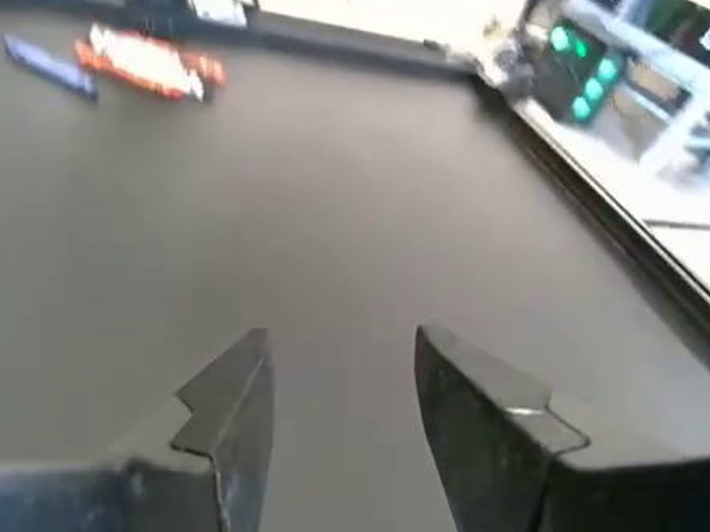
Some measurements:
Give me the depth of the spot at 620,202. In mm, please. 485mm
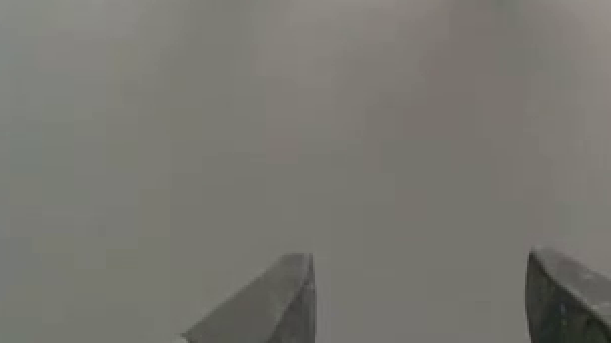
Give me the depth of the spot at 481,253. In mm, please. 211mm
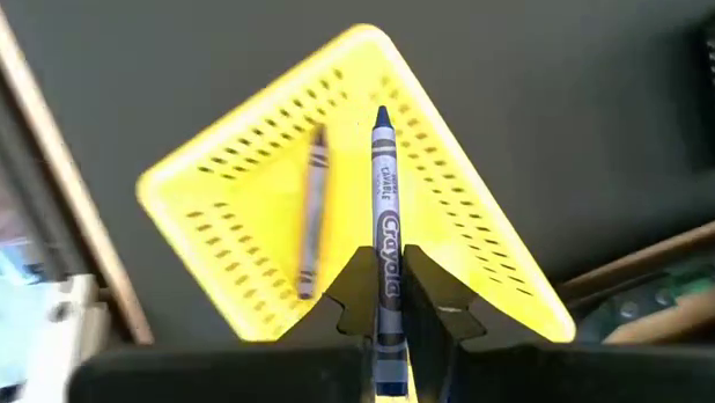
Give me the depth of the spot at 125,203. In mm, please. 207mm
